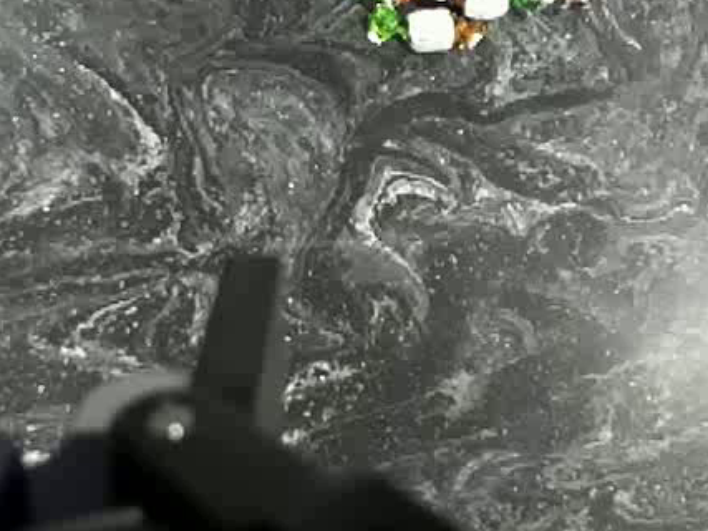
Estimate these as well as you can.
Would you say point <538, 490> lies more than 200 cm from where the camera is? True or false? false
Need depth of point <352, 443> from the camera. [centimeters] 63.8 cm
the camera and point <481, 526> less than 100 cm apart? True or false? true
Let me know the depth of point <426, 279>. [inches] 24.7 in
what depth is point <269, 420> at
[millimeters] 138 mm
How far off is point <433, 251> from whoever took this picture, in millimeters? 624 mm
